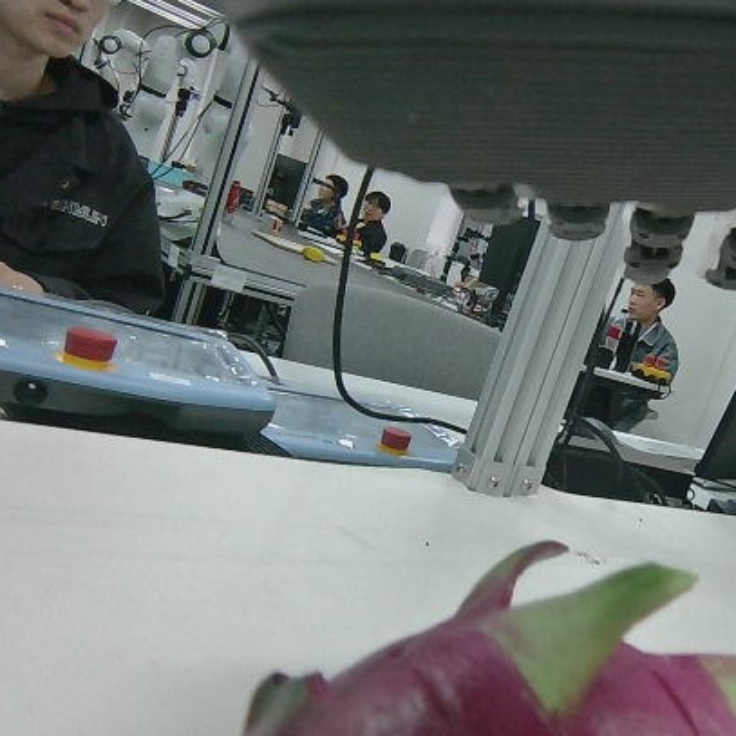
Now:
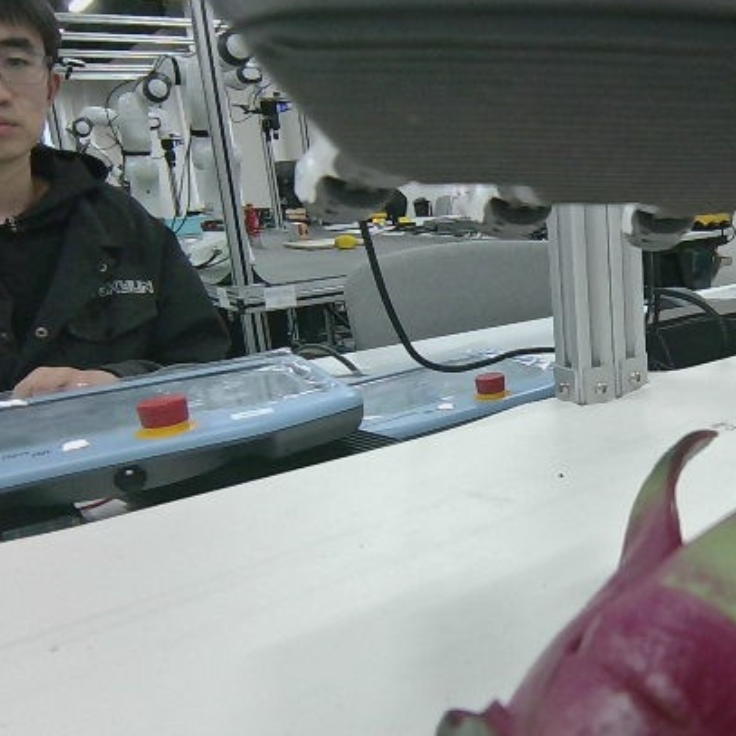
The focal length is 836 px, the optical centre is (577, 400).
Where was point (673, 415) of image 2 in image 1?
[545, 529]
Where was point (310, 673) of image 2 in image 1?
[136, 627]
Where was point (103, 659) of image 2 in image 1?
out of view
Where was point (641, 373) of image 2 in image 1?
[533, 483]
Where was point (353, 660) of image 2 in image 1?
[179, 630]
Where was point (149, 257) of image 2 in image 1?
[117, 194]
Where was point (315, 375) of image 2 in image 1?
[241, 367]
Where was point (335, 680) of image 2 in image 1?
[156, 641]
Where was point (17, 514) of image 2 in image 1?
out of view
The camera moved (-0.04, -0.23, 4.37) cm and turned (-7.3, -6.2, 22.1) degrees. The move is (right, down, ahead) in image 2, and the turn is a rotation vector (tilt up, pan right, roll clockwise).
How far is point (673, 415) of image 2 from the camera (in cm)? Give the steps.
Same point in image 1: (545, 529)
Lens distortion: small
Without the rotation = (545, 529) rotated by (7.3, 6.2, -22.1) degrees = (664, 410)
Disparity in x = 664 - 673 = -9 px, too small to triangulate
Depth ≈ 55.0 cm
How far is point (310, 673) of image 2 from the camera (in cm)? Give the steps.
Same point in image 1: (136, 627)
Lens distortion: small
Without the rotation = (136, 627) rotated by (7.3, 6.2, -22.1) degrees = (344, 631)
Disparity in y = 631 - 673 = -42 px
Pixels from centre = 631 - 400 = 231 px
Depth = (focal length * move down - pixels from centre * move ahead) / disparity = (836 * (-0.23) - 231 * 4.37) / (-42) = (-192.28 - 1009.47) / (-42) = -1201.75 / (-42) = 28.6 cm
